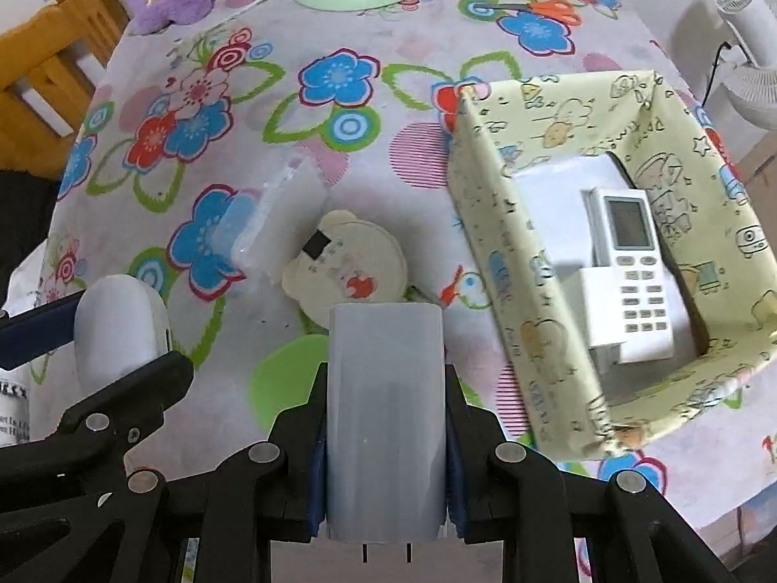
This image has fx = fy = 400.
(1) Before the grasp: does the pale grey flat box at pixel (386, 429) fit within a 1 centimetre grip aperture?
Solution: no
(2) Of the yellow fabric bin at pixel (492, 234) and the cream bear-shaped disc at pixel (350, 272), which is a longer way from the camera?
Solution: the cream bear-shaped disc
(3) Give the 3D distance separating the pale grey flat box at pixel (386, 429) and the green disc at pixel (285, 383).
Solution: 17.3 centimetres
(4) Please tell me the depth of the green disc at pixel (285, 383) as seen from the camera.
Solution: 23.9 centimetres
